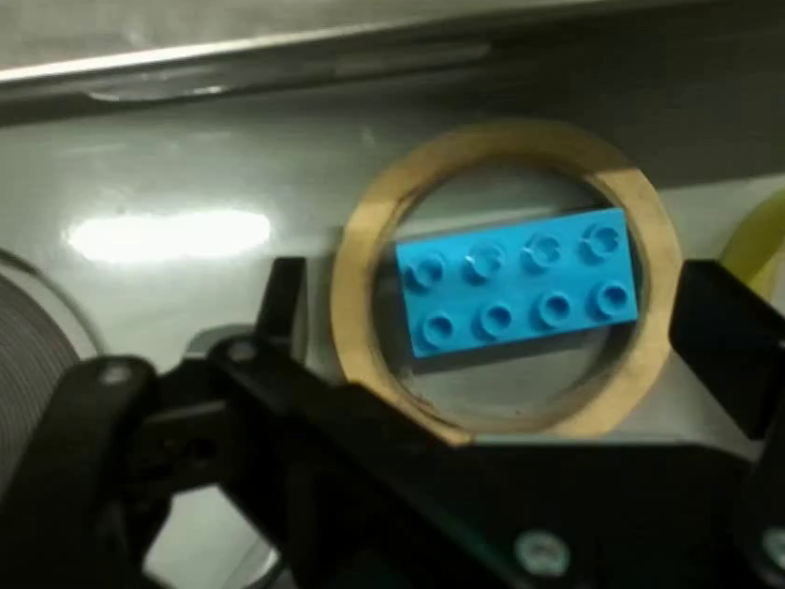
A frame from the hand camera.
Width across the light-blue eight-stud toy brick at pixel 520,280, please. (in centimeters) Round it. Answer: Around 4 centimeters
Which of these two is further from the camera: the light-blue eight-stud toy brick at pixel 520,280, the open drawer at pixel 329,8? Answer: The light-blue eight-stud toy brick
